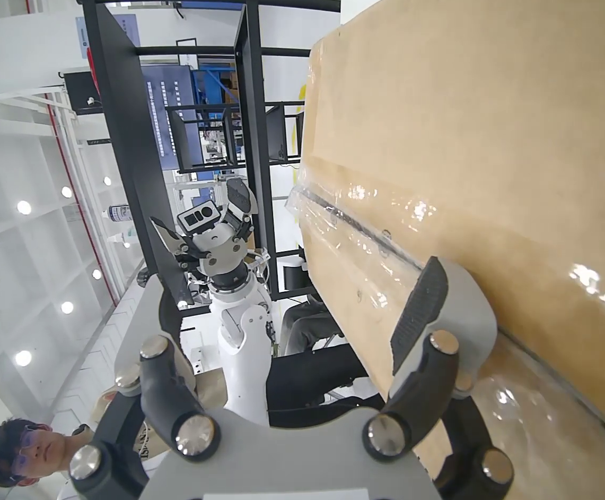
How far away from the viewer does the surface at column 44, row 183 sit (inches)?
151.7 inches
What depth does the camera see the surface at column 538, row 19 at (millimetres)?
63 millimetres
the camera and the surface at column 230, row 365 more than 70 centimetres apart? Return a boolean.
false
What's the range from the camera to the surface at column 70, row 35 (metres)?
2.323 metres
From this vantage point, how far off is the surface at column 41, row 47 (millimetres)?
2295 millimetres
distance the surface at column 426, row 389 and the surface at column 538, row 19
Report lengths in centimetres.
10.9 centimetres
